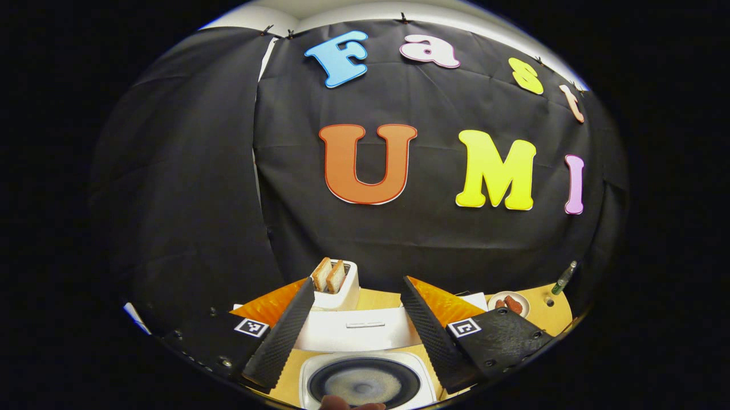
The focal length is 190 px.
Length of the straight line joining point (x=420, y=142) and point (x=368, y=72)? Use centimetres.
33.7 centimetres
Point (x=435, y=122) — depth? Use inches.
19.3 inches
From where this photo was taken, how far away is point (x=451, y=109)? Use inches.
18.2 inches
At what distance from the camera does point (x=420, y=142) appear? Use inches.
20.5 inches
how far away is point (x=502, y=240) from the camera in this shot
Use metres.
0.534 metres
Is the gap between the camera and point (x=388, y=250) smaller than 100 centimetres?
Yes
